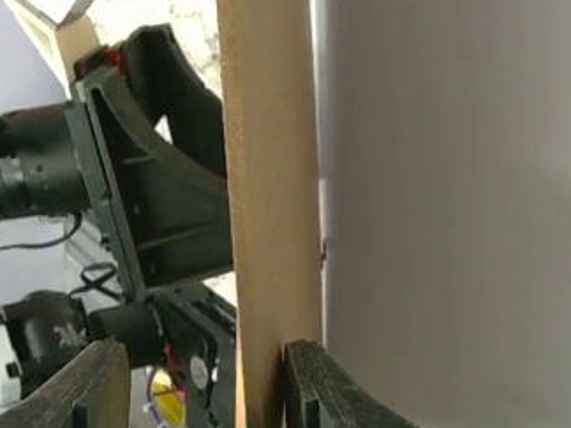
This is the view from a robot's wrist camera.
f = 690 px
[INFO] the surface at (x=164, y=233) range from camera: 31.3 cm
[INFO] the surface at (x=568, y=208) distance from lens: 28.6 cm
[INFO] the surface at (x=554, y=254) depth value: 29.4 cm
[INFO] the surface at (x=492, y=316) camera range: 32.4 cm
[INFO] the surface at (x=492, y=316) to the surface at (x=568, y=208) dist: 6.5 cm
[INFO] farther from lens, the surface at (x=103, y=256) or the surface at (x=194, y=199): the surface at (x=103, y=256)
